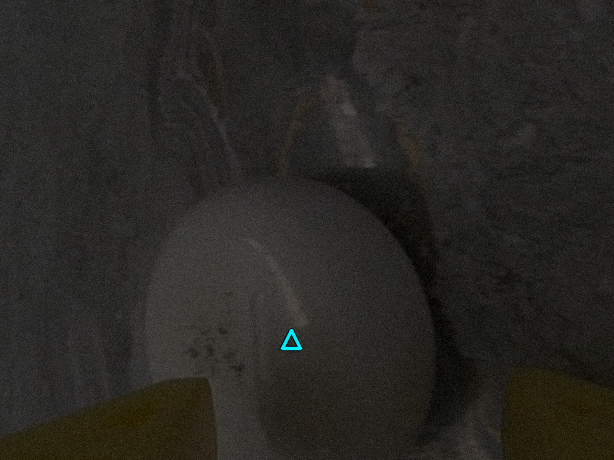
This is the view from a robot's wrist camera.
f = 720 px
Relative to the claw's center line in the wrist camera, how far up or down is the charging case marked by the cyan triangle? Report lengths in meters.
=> up 0.007
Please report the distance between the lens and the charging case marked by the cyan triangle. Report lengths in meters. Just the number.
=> 0.095
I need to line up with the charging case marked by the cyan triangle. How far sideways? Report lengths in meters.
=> left 0.009
